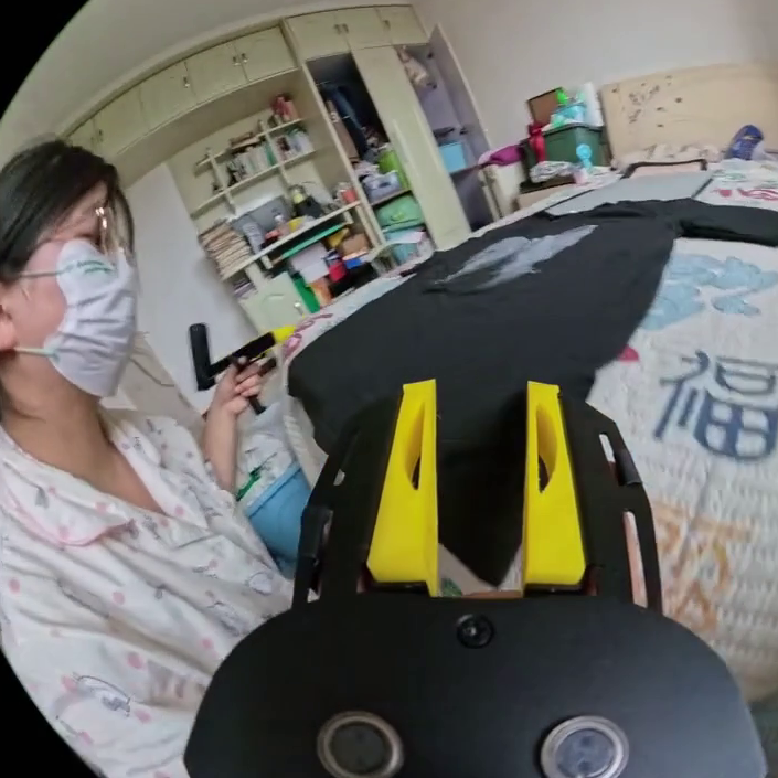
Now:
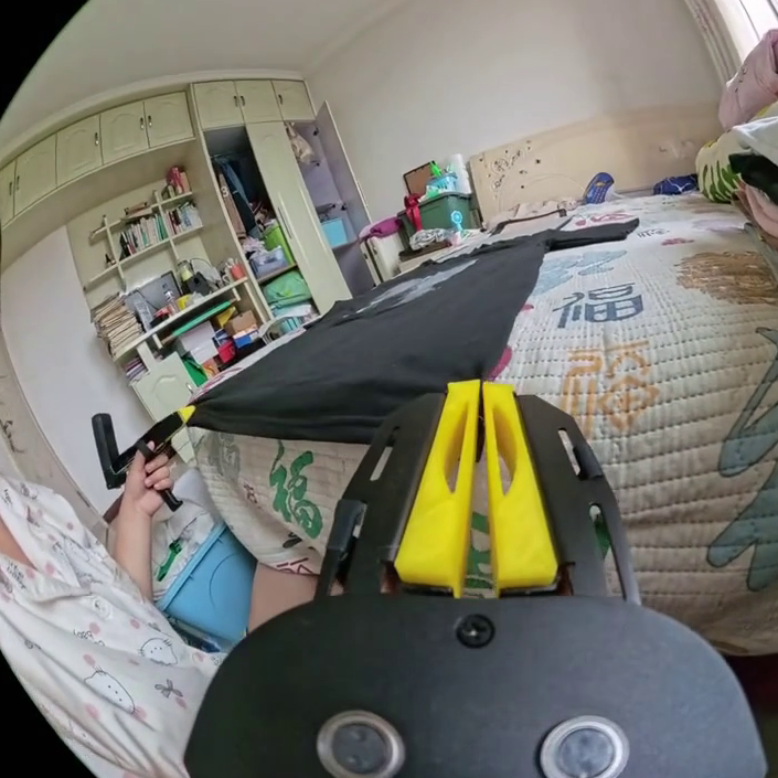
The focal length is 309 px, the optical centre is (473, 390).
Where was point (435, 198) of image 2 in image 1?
[561, 128]
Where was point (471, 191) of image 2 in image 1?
[602, 124]
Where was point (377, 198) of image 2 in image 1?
[499, 124]
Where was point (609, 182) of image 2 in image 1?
[758, 138]
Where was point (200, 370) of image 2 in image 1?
[309, 289]
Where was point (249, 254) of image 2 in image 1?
[362, 178]
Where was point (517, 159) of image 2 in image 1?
[654, 94]
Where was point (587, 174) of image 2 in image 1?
[734, 124]
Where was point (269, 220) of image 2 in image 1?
[383, 144]
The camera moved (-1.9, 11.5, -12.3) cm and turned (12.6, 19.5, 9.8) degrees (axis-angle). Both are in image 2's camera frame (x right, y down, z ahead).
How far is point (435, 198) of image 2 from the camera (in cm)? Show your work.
Same point in image 1: (561, 128)
Lens distortion: too large to triangulate
Depth by eye ≈ 322.7 cm
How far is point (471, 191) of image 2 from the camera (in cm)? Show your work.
Same point in image 1: (602, 124)
Lens distortion: too large to triangulate
Depth by eye ≈ 354.3 cm
